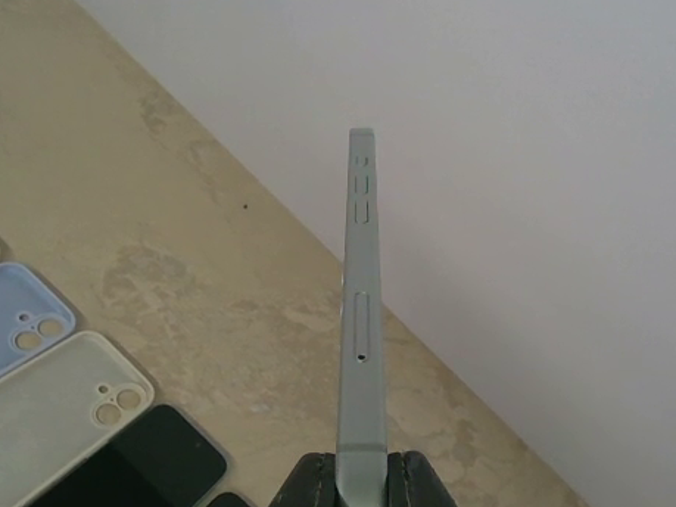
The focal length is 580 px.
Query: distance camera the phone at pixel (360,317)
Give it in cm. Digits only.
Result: 11.2
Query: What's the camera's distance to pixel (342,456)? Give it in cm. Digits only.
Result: 8.6
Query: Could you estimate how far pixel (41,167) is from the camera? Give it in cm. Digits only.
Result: 51.0
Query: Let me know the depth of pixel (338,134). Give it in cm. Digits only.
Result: 54.0
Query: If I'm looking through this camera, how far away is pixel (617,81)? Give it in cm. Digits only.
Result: 38.7
